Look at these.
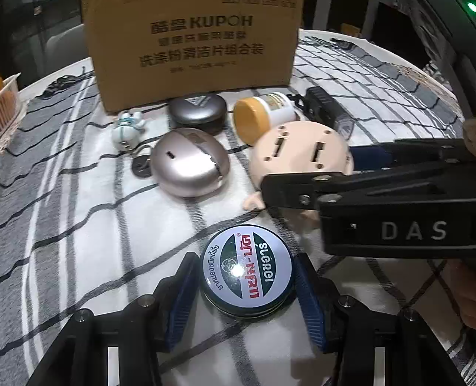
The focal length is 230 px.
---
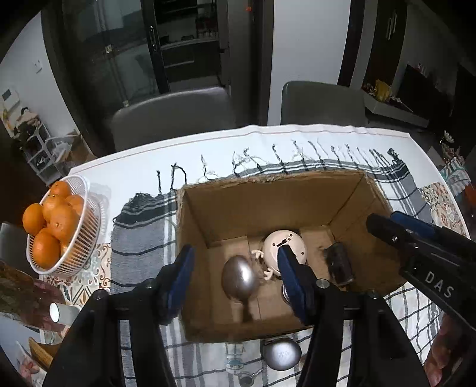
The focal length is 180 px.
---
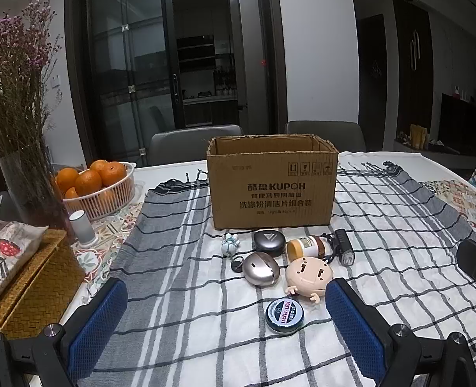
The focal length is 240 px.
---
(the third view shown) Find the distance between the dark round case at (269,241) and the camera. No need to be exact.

The estimated depth of the dark round case at (269,241) from the camera is 38 centimetres.

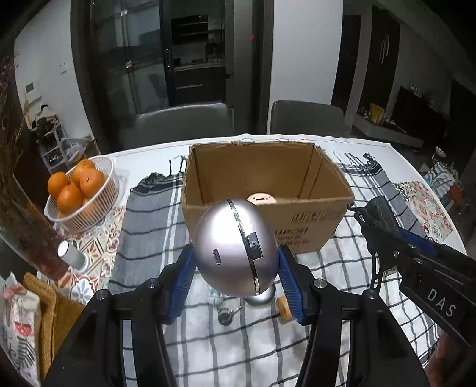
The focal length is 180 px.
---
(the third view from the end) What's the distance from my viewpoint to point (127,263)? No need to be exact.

Relative to the camera, point (127,263) sits at a depth of 27 centimetres.

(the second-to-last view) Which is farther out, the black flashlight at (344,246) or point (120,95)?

Ranking the black flashlight at (344,246) and point (120,95) by depth, the farther comes out as point (120,95).

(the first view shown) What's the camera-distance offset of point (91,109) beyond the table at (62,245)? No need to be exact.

Behind the table at (62,245), at a greater camera distance, sits point (91,109), by 11 centimetres.

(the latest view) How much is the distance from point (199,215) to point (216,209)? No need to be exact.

The actual distance between point (199,215) and point (216,209) is close to 10 centimetres.

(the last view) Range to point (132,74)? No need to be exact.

Point (132,74) has a depth from the camera of 101 centimetres.

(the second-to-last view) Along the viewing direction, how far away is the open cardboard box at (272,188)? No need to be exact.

The distance between the lens and the open cardboard box at (272,188) is 42 centimetres.

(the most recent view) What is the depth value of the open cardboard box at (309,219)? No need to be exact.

The open cardboard box at (309,219) lies at roughly 23 centimetres from the camera.

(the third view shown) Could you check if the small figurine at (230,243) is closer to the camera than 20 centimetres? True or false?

False

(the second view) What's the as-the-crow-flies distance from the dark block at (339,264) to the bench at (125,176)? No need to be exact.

The segment joining the dark block at (339,264) and the bench at (125,176) has a length of 50 centimetres.

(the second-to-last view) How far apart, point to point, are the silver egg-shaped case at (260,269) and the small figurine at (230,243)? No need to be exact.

Measured in 3D, the distance from the silver egg-shaped case at (260,269) to the small figurine at (230,243) is 8 centimetres.

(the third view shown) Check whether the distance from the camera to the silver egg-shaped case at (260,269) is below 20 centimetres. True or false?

False

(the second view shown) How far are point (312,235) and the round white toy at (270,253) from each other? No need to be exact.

The Euclidean distance from point (312,235) to the round white toy at (270,253) measures 9 centimetres.

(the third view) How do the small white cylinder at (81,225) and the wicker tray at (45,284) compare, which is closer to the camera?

Between the small white cylinder at (81,225) and the wicker tray at (45,284), the one more in the foreground is the wicker tray.

